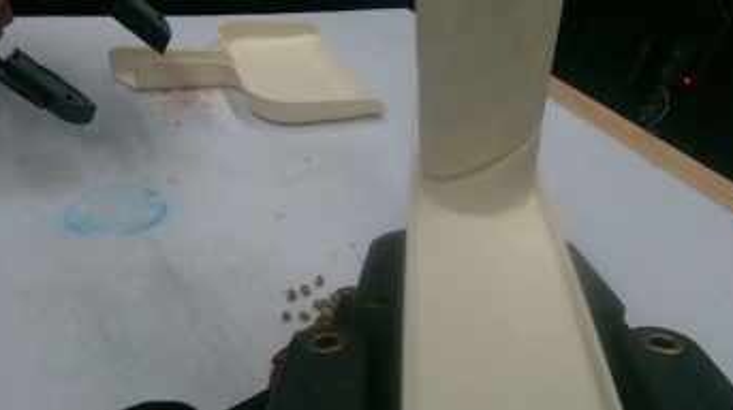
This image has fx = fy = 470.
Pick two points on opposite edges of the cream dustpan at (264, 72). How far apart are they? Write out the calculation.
Actual span: about 18.0 cm
Opposite edges: (114, 72), (347, 72)
Span in pixels = 347 - 114 = 233 px
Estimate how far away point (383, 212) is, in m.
0.291
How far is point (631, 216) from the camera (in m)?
0.336
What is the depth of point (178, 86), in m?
0.358
